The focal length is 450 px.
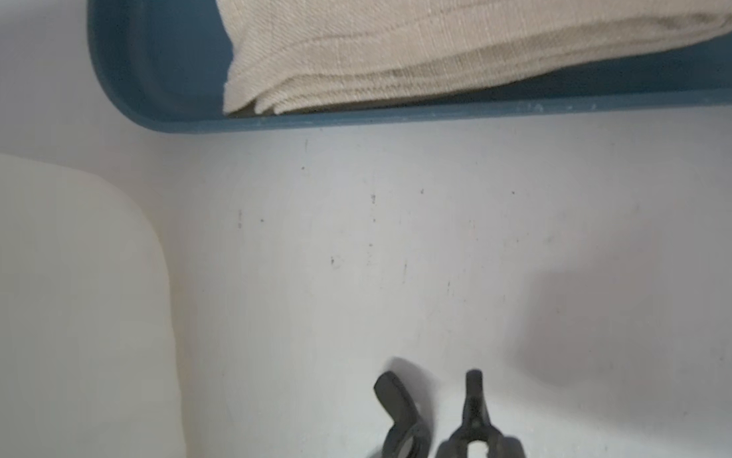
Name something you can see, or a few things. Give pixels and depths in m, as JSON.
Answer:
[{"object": "table", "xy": [677, 266], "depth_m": 0.105}, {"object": "black wing nut", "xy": [396, 448], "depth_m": 0.127}]

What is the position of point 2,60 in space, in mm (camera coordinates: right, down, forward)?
(-132, -59, 182)

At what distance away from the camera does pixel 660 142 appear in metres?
0.105

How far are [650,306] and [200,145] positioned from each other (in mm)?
142

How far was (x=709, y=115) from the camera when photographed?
0.101 m

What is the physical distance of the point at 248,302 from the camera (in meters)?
0.149

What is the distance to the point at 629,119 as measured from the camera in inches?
4.25

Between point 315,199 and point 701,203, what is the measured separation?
107 mm

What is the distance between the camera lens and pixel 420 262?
12.9cm

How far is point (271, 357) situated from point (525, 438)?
0.255 feet

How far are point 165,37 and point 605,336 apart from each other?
0.157m

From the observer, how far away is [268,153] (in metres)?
0.145

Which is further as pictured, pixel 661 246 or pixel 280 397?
pixel 280 397

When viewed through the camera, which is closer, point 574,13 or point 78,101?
point 574,13

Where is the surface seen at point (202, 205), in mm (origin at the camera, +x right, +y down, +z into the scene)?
(-52, -8, 154)

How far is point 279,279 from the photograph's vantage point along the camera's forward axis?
145 millimetres

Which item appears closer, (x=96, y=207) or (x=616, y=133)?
(x=616, y=133)

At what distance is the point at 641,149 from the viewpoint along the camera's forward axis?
10.7cm
